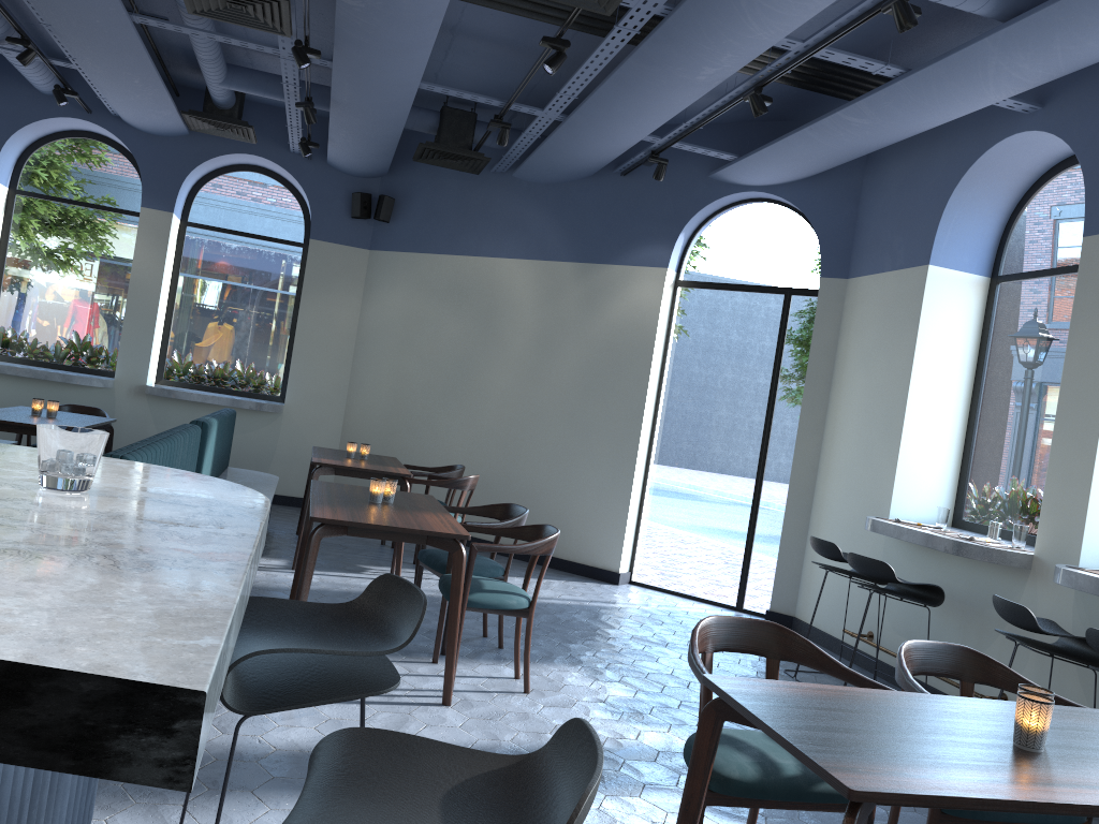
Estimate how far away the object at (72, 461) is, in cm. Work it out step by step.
Edges: (37, 438), (107, 438)
Physical size ≈ 11.8 cm
Size in the image = 107 - 37 = 70 px
Focal length ≈ 950 px
Distance = focal length * physical size / size in the image = 950 * 11.8 / 70 = 160.1 cm
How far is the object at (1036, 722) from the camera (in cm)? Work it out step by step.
Edges: (1039, 686), (1028, 751)
Physical size ≈ 15.2 cm
Size in the image = sqrt((1039 - 1028)^2 + (751 - 686)^2) = 66 px
Distance = focal length * physical size / size in the image = 950 * 15.2 / 66 = 218.8 cm
